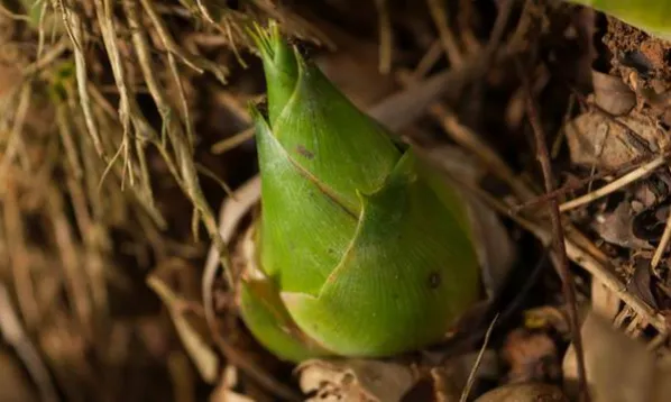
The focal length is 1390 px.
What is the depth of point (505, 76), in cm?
44.4
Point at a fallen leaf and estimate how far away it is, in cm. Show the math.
Pixel: (187, 331)
Edges: (154, 276), (215, 378)
Size in pixels = √((215 - 154)² + (378 - 276)²) = 119 px
Real size ≈ 3.8 cm
Depth = focal length · real size / size in pixels = 1390 · 3.8 / 119 = 44.4 cm
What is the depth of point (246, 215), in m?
0.42
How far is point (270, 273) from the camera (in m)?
0.38
